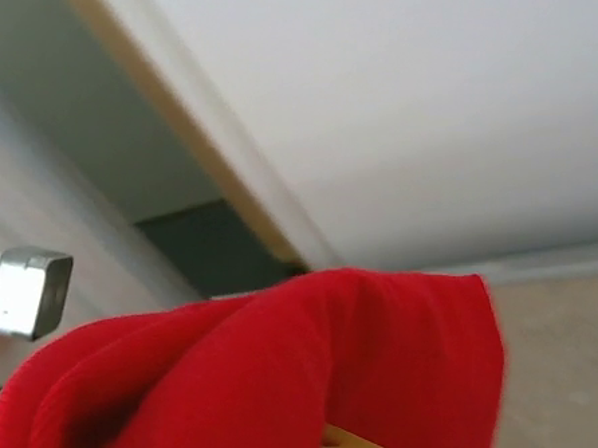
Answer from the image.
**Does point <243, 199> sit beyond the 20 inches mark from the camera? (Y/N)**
Y.

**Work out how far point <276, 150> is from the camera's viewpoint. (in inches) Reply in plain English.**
Maybe 30.8 inches.

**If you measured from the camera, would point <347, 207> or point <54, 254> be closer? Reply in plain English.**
Point <54, 254> is the nearer one.

